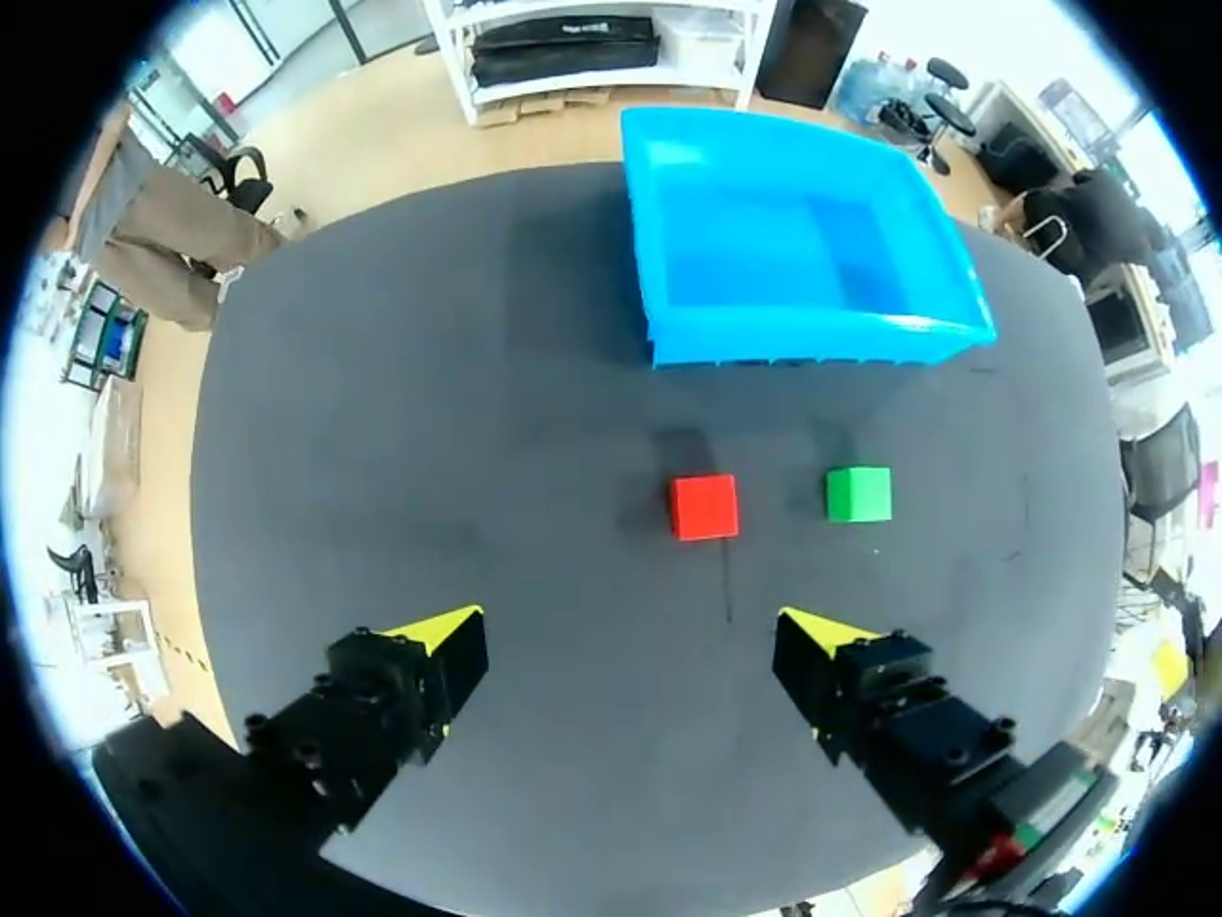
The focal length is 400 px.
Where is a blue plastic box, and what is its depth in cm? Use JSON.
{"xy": [795, 239], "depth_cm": 23.8}
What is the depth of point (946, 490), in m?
0.223
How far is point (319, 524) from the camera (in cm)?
20.9
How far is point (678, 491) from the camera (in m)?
0.193
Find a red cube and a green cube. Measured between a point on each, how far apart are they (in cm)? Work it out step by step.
Red cube: pixel (701, 501), depth: about 19.3 cm
Green cube: pixel (860, 491), depth: about 19.2 cm
Offset across the image: about 9.0 cm
Depth offset = 19.3 - 19.2 = 0.1 cm
Total distance = sqrt(offset across the image^2 + depth offset^2) = sqrt(9.0^2 + 0.1^2) = 9.0 cm
